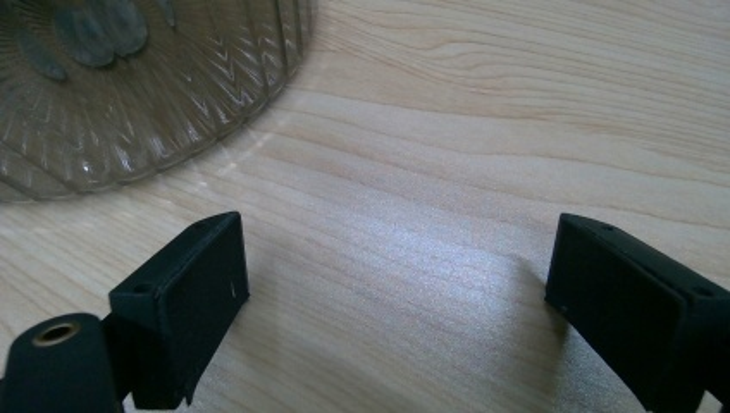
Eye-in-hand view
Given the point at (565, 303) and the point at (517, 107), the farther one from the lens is the point at (517, 107).
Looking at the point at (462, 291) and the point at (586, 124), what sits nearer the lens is the point at (462, 291).
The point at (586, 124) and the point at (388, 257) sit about 86 mm from each other.
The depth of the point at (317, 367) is 92 mm.
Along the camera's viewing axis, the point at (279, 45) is 119 mm out.
